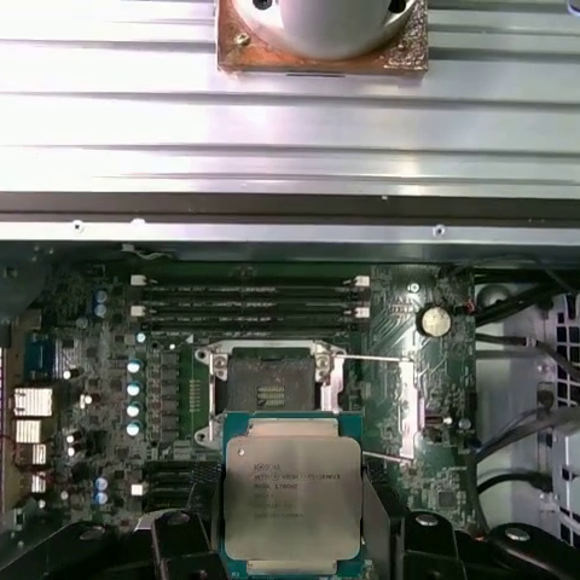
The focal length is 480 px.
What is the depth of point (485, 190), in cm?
36.4
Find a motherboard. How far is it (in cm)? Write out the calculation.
Location: (146, 349)
Edge pixels: (13, 393), (474, 391)
Size in pixels = sqrt((474 - 13)**2 + (393 - 391)**2) = 461 px
Physical size ~ 30.3 cm
Distance from the camera = focal length * physical size / size in pixels = 480 * 30.3 / 461 = 31.5 cm
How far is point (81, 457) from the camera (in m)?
0.32
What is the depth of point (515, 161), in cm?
36.6
